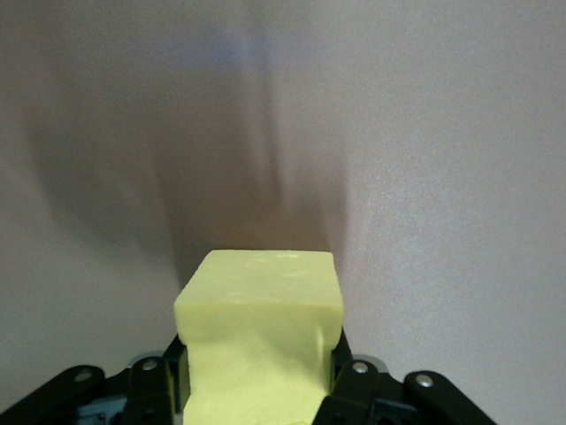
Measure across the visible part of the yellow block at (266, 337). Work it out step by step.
True size ~ 5.9 cm
Endpoints: (179, 337), (339, 337)
Apparent size = 339 - 179 = 160 px
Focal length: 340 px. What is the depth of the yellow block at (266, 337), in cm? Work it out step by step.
Distance from the camera = focal length * true size / apparent size = 340 * 5.9 / 160 = 12.5 cm
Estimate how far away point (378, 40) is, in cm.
14.4
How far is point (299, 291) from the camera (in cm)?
13.1
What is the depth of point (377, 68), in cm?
14.7
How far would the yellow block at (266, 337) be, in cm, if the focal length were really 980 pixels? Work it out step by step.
Distance from the camera = focal length * true size / apparent size = 980 * 5.9 / 160 = 36.1 cm
